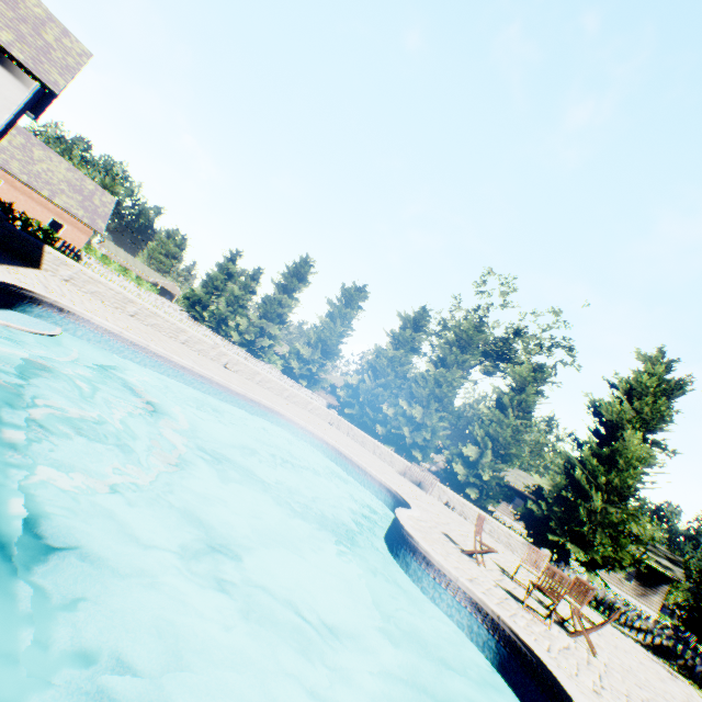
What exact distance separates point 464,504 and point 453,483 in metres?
3.08

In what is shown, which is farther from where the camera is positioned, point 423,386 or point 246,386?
point 423,386

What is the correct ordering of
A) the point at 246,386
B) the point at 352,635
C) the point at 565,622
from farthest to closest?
the point at 246,386 → the point at 565,622 → the point at 352,635

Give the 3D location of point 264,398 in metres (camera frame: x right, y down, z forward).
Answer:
(-3.95, 2.19, 16.09)

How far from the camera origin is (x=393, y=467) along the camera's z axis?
70.9ft

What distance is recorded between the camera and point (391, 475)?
17203 mm

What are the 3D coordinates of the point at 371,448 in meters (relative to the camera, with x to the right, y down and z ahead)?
(1.33, 6.36, 23.00)

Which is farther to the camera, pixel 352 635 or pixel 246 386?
pixel 246 386

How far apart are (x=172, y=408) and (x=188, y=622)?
789 cm

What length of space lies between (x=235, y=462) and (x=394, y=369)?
1652 centimetres

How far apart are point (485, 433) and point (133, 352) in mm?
19398

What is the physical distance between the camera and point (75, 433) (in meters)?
7.25

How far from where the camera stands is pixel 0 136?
18688 millimetres

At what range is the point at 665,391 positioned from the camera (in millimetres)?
18859

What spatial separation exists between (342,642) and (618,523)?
15458 millimetres

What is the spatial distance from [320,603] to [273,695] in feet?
10.2

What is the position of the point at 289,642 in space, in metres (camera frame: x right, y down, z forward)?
(-1.13, 5.31, 6.40)

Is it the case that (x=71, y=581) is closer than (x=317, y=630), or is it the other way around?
(x=71, y=581)

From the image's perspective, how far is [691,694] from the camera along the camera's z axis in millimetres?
9781

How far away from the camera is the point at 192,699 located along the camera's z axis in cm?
445

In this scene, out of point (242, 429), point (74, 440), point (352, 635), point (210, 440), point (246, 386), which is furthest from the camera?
point (246, 386)

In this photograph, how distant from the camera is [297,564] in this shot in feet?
30.3

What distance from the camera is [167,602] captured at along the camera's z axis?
5.62 metres
